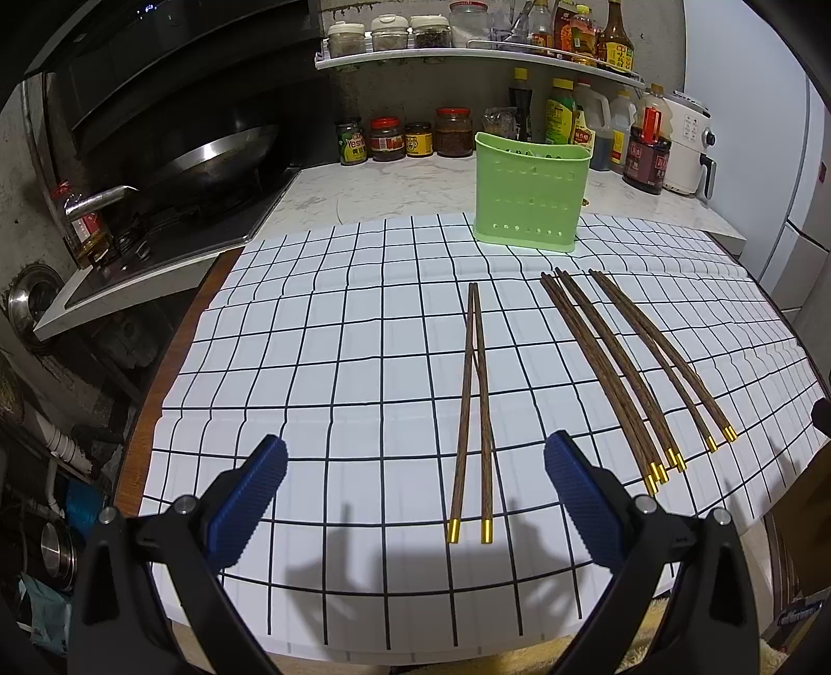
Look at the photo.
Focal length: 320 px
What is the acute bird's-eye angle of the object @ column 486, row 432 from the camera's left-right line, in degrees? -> 86
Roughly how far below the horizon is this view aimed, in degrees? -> 46
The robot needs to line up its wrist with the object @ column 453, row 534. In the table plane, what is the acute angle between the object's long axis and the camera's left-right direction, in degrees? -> 82
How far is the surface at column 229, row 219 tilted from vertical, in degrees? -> 87
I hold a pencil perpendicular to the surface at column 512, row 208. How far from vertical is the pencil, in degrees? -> 89
